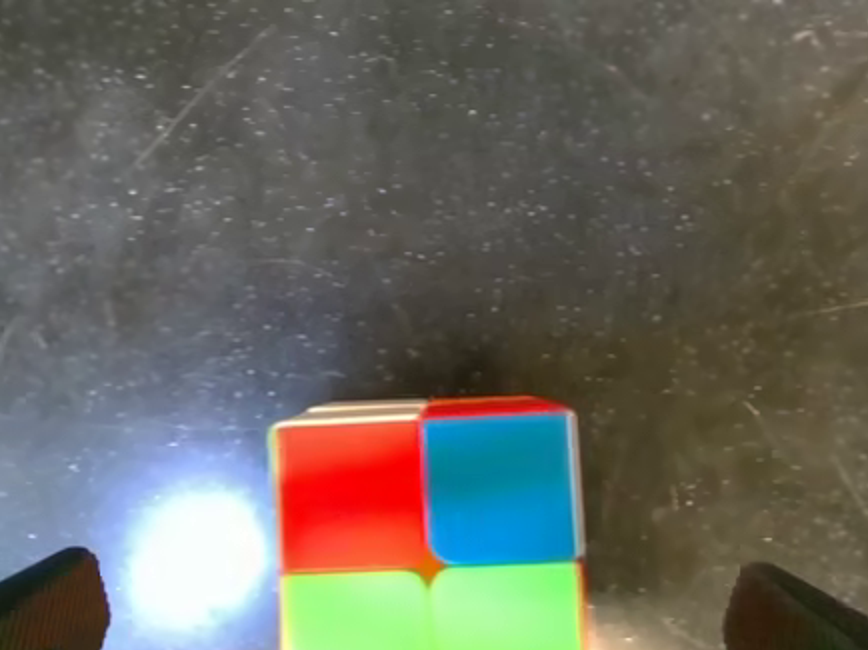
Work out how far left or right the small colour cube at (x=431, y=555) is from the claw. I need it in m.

right 0.002

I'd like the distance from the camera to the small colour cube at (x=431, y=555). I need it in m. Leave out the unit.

0.105

